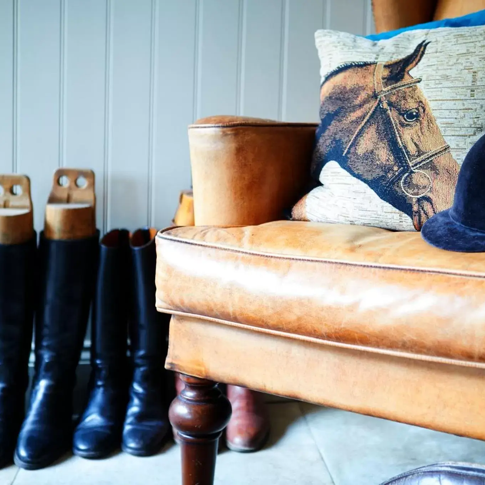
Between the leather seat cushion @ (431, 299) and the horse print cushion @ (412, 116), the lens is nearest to the leather seat cushion.
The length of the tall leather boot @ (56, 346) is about 0.40 meters.
